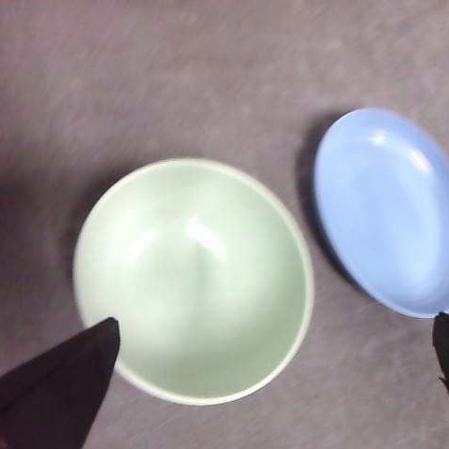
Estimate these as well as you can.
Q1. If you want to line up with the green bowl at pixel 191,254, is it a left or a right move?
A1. Left, that's it.

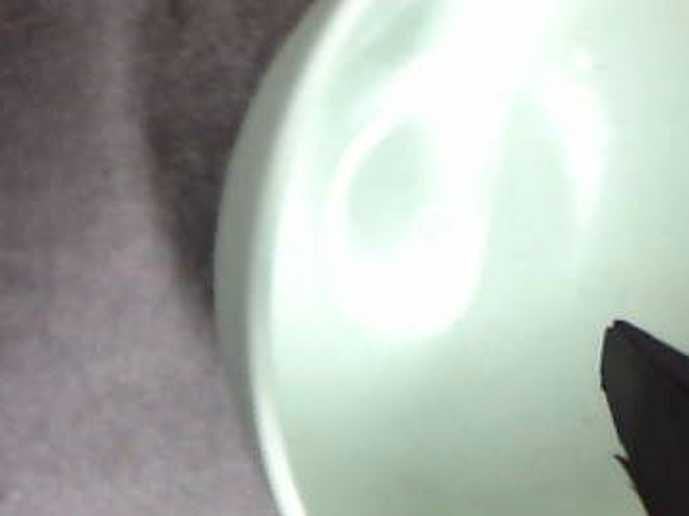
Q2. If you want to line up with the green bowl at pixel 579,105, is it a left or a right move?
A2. Right, that's it.

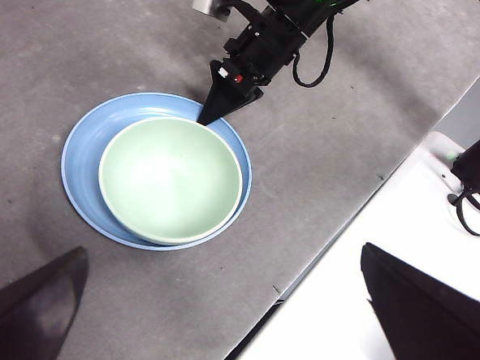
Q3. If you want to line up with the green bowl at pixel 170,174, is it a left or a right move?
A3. Left, that's it.

